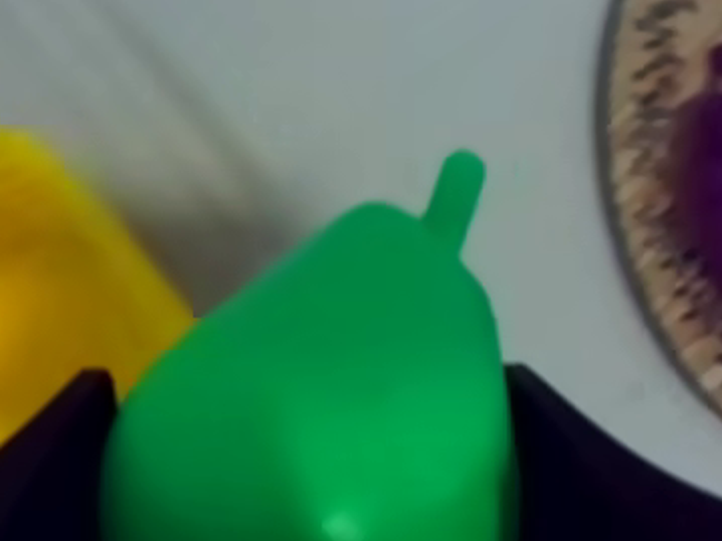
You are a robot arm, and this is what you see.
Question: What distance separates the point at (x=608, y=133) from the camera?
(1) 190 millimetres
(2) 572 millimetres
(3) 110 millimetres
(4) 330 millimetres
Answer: (4) 330 millimetres

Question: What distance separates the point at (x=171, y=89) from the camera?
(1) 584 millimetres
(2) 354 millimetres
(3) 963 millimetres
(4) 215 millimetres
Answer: (2) 354 millimetres

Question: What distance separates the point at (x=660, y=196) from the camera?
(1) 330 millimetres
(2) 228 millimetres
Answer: (1) 330 millimetres

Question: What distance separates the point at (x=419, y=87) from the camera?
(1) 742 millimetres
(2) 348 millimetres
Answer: (2) 348 millimetres

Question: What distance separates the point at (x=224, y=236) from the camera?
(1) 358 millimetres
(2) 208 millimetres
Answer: (1) 358 millimetres

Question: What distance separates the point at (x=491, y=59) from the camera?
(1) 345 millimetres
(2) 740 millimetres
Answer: (1) 345 millimetres

